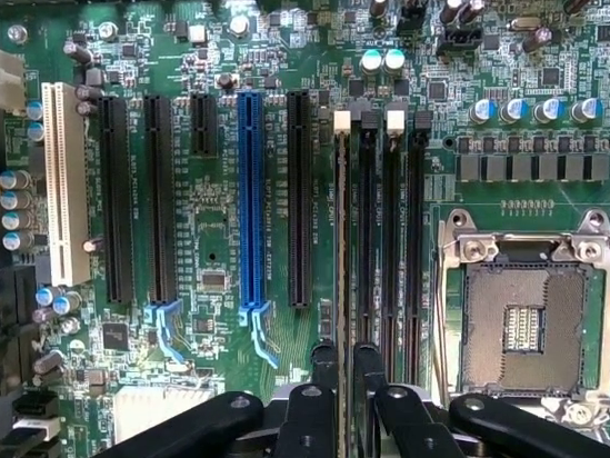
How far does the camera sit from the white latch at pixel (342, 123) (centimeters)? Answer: 16.8
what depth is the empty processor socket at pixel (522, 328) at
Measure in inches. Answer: 7.4
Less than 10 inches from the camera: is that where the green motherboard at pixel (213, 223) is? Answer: yes
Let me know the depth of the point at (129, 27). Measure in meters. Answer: 0.190
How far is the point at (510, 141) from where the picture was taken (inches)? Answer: 7.1
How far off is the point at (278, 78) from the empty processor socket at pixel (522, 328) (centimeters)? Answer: 15.1
